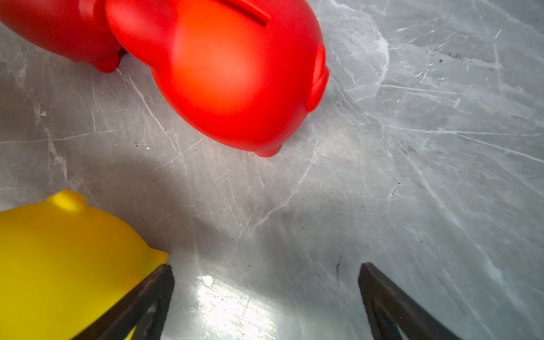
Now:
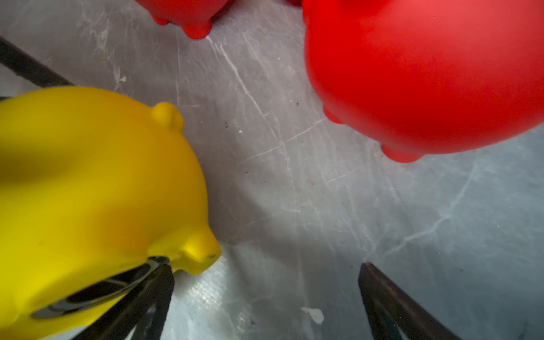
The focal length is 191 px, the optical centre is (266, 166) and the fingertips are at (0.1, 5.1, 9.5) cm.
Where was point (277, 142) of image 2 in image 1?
[177, 153]
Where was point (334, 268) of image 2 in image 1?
[220, 243]
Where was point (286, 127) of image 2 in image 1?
[184, 141]
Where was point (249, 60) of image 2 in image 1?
[153, 87]
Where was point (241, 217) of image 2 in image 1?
[150, 217]
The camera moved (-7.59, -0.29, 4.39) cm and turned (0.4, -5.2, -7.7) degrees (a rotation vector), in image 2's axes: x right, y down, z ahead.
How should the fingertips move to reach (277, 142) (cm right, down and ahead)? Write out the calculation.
Match in image 1: (177, 153)
Lens distortion: small
With the camera's turn undone = (177, 153) rotated by (-0.4, 5.2, 7.7) degrees = (200, 145)
Shift in x = 200 - 277 = -77 px
Pixels from centre = 200 - 266 = -66 px
Depth = (focal length * move right - pixels from centre * move ahead) / shift = (191 * (-7.59) - (-66) * 4.39) / (-77) = (-1449.69 - (-289.74)) / (-77) = -1159.95 / (-77) = 15.1 cm
Right of the camera = (x - centre x) * depth / focal length = (277 - 266) * 15.1 / 191 = 0.9 cm
Down from the camera = (y - centre y) * depth / focal length = (142 - 166) * 15.1 / 191 = -1.9 cm
Offset = (right, down, depth) - fingertips = (0.9, -1.9, 15.1) - (0.1, 5.1, 9.5) = (0.8, -7.0, 5.6) cm
Would the fingertips close on that exact spot? no
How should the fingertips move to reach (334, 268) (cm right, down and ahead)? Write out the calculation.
Match in image 1: (220, 243)
Lens distortion: small
With the camera's turn undone = (220, 243) rotated by (-0.4, 5.2, 7.7) degrees = (228, 237)
Shift in x = 228 - 334 = -106 px
Pixels from centre = 228 - 266 = -38 px
Depth = (focal length * move right - pixels from centre * move ahead) / shift = (191 * (-7.59) - (-38) * 4.39) / (-106) = (-1449.69 - (-166.82)) / (-106) = -1282.87 / (-106) = 12.1 cm
Right of the camera ≈ 4.3 cm
Down from the camera ≈ 6.1 cm
Offset = (right, down, depth) - fingertips = (4.3, 6.1, 12.1) - (0.1, 5.1, 9.5) = (4.2, 1.0, 2.6) cm
Would the fingertips close on that exact spot? no
